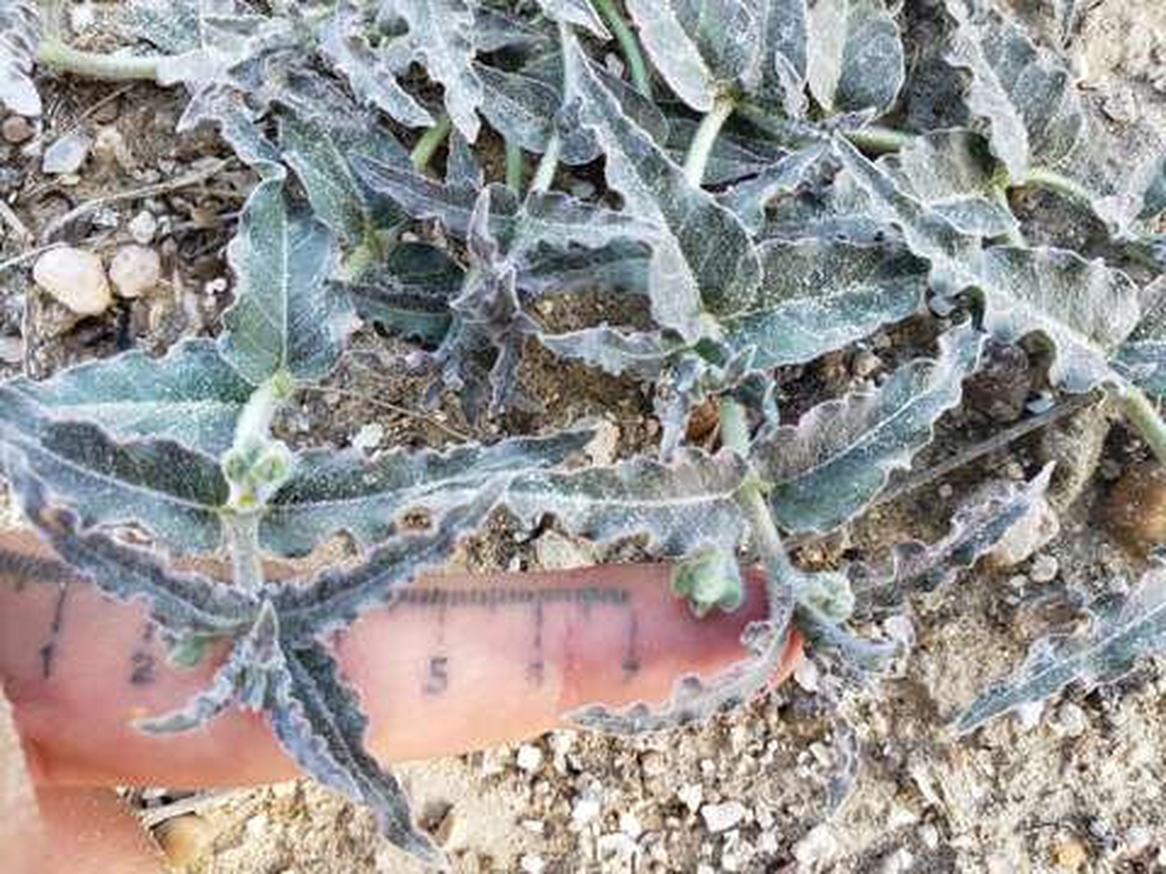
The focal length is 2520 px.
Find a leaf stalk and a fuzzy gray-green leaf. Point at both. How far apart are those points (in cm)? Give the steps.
Leaf stalk: pixel (708, 139), depth ≈ 28.4 cm
Fuzzy gray-green leaf: pixel (394, 486), depth ≈ 25.7 cm
Offset in the image plane ≈ 5.1 cm
Depth offset = 28.4 - 25.7 = 2.7 cm
Distance = sqrt(offset in the image plane^2 + depth offset^2) = sqrt(5.1^2 + 2.7^2) = 5.8 cm
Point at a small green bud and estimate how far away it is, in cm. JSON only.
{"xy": [710, 581], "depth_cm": 25.1}
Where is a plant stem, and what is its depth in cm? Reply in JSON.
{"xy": [756, 506], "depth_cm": 26.0}
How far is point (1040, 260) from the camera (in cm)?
27.3
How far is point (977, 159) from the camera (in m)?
0.29
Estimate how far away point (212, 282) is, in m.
0.31
